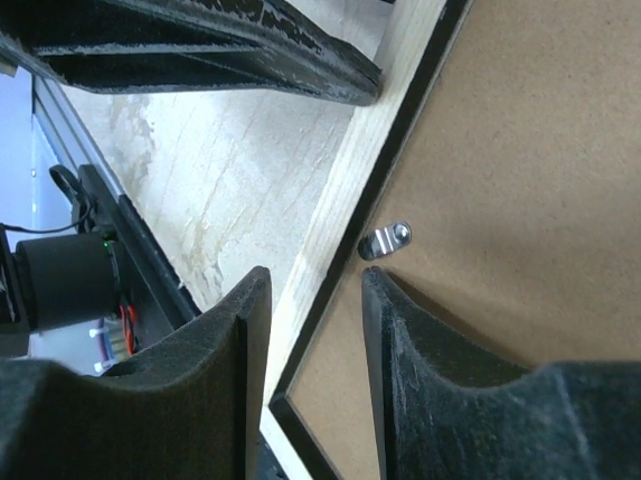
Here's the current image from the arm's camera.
Give the straight-line distance between the brown backing board seen at <587, 186> and the tool tip.
(A) 1.7 inches
(B) 3.1 inches
(C) 5.6 inches
(D) 0.9 inches
=> (B)
Relative to the TCP, is the small metal clip seen at <387, 238> off to the right?
(A) No
(B) Yes
=> (B)
How far should the end effector advance along its axis to be level with the small metal clip seen at <387, 238>?
=> 0.3 inches
